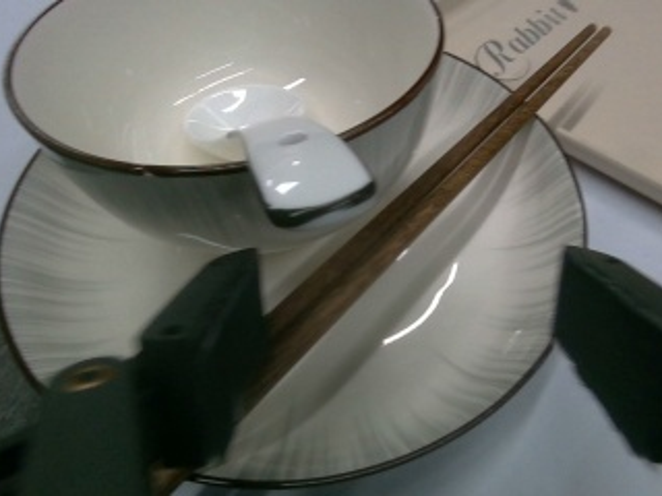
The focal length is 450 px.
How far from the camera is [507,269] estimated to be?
5.91 inches

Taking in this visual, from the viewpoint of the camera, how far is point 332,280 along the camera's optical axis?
12.0 cm

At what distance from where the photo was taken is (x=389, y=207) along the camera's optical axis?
13.4 cm

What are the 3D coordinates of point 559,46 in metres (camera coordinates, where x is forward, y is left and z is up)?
(0.239, -0.127, 0.112)

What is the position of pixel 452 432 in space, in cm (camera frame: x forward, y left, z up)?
(10.4, -2.9, -4.4)

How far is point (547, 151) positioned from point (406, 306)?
76mm

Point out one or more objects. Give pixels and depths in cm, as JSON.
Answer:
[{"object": "chopsticks", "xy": [425, 197], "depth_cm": 13.6}]

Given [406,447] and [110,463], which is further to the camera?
[406,447]

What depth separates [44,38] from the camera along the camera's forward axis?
0.136 metres

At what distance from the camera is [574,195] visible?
141 mm

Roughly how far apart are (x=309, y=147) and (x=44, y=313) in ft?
0.334

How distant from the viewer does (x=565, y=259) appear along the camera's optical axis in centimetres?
8.9

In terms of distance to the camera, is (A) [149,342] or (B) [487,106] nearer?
(A) [149,342]

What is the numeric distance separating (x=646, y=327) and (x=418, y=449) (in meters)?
0.057

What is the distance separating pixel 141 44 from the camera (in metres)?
0.157

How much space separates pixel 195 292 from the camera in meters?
0.078

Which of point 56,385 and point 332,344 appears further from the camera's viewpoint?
point 332,344

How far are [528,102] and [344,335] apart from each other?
10.9cm
